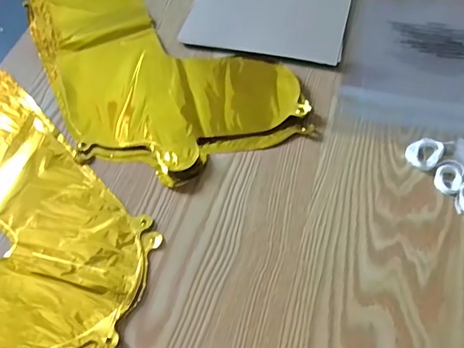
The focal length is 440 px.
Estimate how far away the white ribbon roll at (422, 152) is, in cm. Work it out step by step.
Opposite edges: (404, 153), (443, 153)
Physical size ≈ 3.8 cm
Apparent size = 443 − 404 = 39 px
Depth = focal length × physical size / apparent size = 440 × 3.8 / 39 = 42.9 cm
